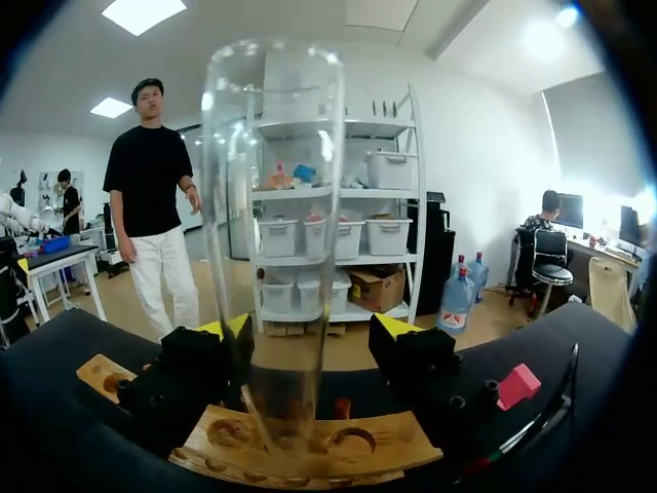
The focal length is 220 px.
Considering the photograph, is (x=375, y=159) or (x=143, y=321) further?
(x=143, y=321)

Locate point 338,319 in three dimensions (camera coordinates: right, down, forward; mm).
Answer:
(157, 550, 1396)

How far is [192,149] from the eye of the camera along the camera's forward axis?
3176mm

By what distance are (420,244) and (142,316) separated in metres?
2.45

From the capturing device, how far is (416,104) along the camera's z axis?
110.8 centimetres

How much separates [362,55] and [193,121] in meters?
3.10

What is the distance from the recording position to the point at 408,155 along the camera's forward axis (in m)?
1.18

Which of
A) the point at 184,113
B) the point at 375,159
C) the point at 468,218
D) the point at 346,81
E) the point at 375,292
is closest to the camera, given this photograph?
the point at 375,159

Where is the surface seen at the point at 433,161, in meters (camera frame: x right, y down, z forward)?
(1.057, -0.687, 1.640)

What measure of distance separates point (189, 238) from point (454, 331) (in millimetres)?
3914

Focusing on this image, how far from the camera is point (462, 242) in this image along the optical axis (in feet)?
5.79

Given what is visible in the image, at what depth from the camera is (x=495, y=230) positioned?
5.547 ft

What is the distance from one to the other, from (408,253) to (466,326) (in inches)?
32.30

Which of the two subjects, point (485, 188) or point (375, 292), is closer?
point (375, 292)

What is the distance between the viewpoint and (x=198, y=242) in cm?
334.5

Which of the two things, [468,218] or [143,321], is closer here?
[143,321]

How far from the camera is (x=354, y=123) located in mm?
1257

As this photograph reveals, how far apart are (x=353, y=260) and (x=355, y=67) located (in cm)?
171.7

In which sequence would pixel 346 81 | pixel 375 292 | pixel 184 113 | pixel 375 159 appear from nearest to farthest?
pixel 375 159 → pixel 375 292 → pixel 346 81 → pixel 184 113

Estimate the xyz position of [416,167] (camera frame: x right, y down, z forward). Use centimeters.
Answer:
(64.5, -45.2, 122.6)

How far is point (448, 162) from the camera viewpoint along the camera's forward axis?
63.93 inches

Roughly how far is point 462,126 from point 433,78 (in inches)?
21.92

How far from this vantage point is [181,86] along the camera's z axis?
2.08 metres
